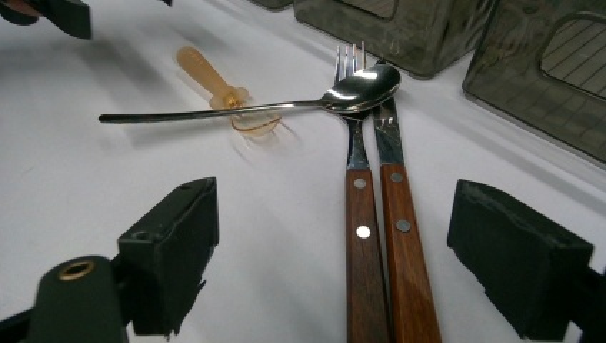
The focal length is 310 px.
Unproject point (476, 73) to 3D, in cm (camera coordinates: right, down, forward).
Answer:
(10.5, -5.9, 18.7)

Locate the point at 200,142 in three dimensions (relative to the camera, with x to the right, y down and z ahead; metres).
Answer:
(-0.063, -0.018, 0.192)

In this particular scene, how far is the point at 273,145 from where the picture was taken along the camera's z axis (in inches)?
7.28

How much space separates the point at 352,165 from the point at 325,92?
74mm

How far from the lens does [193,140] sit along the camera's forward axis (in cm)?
19.3

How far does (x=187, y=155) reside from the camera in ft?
0.61

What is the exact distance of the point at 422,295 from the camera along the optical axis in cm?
11.5

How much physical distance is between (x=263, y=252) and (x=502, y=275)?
0.09m

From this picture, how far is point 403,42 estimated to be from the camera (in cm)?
21.0

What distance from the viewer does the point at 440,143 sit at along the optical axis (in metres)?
0.18

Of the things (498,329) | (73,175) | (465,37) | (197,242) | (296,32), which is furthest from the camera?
(296,32)

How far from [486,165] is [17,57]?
39.0 centimetres

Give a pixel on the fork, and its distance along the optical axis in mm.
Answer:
(358, 193), 147 mm

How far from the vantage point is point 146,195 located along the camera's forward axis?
167 mm

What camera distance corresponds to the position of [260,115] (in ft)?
0.66

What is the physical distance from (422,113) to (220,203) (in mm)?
133

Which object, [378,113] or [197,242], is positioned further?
[378,113]

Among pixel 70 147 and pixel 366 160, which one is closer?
pixel 366 160
